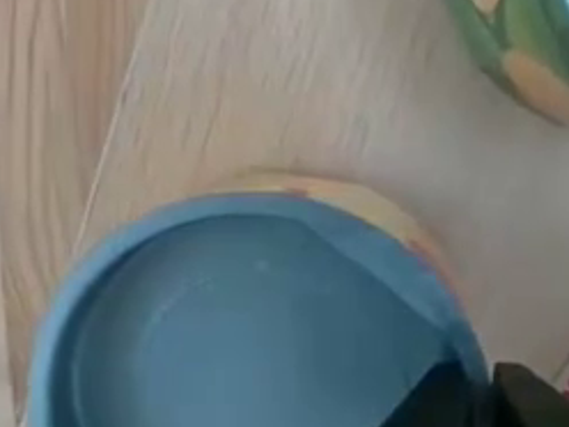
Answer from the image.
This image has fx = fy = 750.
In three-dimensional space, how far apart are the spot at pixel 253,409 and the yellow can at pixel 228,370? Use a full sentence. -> The Euclidean distance from the spot at pixel 253,409 to the yellow can at pixel 228,370 measures 0.7cm.
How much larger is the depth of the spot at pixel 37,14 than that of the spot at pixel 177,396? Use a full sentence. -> Compared with the spot at pixel 177,396, the spot at pixel 37,14 is farther from the lens by 5.7cm.
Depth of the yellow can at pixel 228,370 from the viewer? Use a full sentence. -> From the lens, the yellow can at pixel 228,370 is about 11.4cm away.
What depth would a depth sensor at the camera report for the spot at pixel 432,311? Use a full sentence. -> Looking through the camera, the spot at pixel 432,311 is about 10.1cm away.
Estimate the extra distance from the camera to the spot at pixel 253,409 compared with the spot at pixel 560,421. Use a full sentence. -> The range offset of the spot at pixel 253,409 beyond the spot at pixel 560,421 is 3.6cm.
